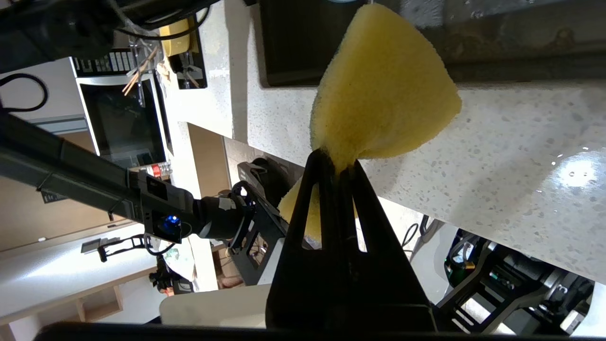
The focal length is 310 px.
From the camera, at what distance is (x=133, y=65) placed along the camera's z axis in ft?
4.087

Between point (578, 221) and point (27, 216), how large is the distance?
4282mm

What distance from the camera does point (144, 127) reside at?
1.341 meters

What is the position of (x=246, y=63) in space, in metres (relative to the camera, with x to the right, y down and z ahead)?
(-0.093, -0.171, 0.488)

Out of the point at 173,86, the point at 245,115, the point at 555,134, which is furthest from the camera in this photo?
the point at 173,86

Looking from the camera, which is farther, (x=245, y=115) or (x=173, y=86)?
(x=173, y=86)

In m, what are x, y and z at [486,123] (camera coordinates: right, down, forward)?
(0.114, -0.029, 0.190)

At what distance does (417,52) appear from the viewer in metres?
0.117

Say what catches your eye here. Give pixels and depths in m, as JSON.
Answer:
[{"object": "yellow sponge", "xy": [378, 89], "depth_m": 0.115}]

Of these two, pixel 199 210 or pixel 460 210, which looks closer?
pixel 460 210

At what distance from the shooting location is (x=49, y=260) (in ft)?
10.720

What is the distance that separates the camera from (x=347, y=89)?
112 mm

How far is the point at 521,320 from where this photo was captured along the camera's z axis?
0.869m

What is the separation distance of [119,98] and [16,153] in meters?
0.985

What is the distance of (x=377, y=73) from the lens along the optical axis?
4.47 inches

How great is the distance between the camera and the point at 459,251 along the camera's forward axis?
3.174 ft

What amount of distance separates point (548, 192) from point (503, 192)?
2.4 centimetres

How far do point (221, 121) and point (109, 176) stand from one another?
0.259 m
